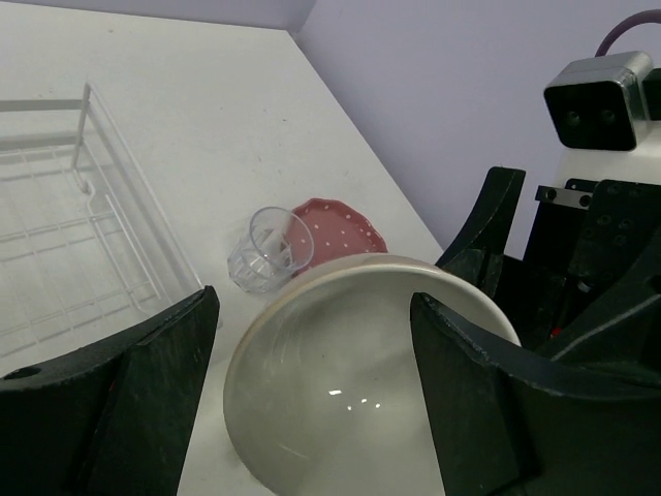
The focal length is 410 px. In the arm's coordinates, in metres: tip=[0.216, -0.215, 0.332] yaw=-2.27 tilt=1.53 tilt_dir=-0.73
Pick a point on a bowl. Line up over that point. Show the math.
Bowl: at (324, 400)
Where the gripper would land: (312, 298)
Gap right in the picture ≈ 0.040 m
Gap up in the picture ≈ -0.017 m
Picture right, in the arm's axes = (cos(yaw), sin(yaw)) = (cos(-2.27), sin(-2.27)) = (-0.644, -0.765)
Picture up, in the arm's axes = (-sin(yaw), cos(yaw)) = (0.765, -0.644)
Move = gap right × picture right + gap up × picture up = 0.040 × (-0.644, -0.765) + (-0.017) × (0.765, -0.644) = (-0.039, -0.020) m
New position = tip + move = (0.216, -0.215) + (-0.039, -0.020) = (0.177, -0.235) m
Distance to move = √((-0.039)² + (-0.020)²) = 0.044 m
Lined up to begin with (within 0.02 m)? 0.044 ≥ 0.02, so no
